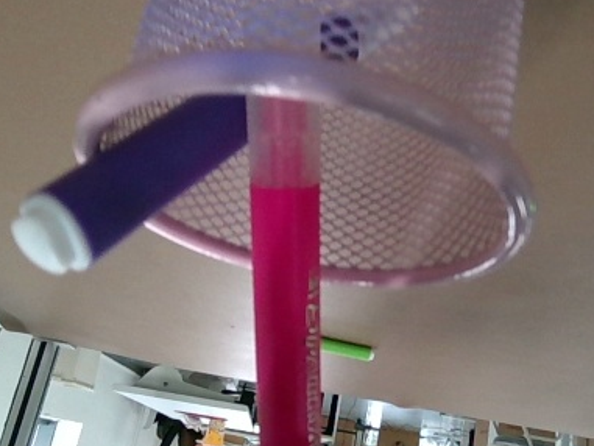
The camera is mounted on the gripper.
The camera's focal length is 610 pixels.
Q1. Distance of the magenta pink marker pen located at (286,348) from the lens?
[a] 5.9 cm [b] 11.7 cm [c] 45.5 cm [d] 23.1 cm
A1. [b] 11.7 cm

Q2. For this image, is the holder located at (346,67) less than 10 cm away from the camera?
[a] No [b] Yes
A2. [b] Yes

Q3. the depth at the dark purple-blue marker pen located at (137,183)?
[a] 9.6 cm [b] 34.0 cm [c] 22.3 cm [d] 14.6 cm
A3. [a] 9.6 cm

Q4. Is the spot at (413,304) nearer the camera than the spot at (315,228) is?
[a] Yes [b] No
A4. [b] No

Q5. How much distance separates the camera from the spot at (106,342)?
[a] 146.9 cm [b] 99.1 cm [c] 217.8 cm [d] 322.8 cm
A5. [b] 99.1 cm

Q6. Which is closer to where the photo was taken from, the spot at (465,367) or the spot at (579,192)?
[a] the spot at (465,367) [b] the spot at (579,192)
A6. [b] the spot at (579,192)

Q7. What is the true 3D distance from the magenta pink marker pen located at (286,348) to the spot at (579,192)?
[a] 32.1 cm [b] 21.3 cm [c] 72.5 cm [d] 48.2 cm
A7. [b] 21.3 cm

Q8. Using depth, how far is the holder located at (346,67) from the dark purple-blue marker pen located at (137,183)?
[a] 3.9 cm [b] 2.0 cm
A8. [a] 3.9 cm

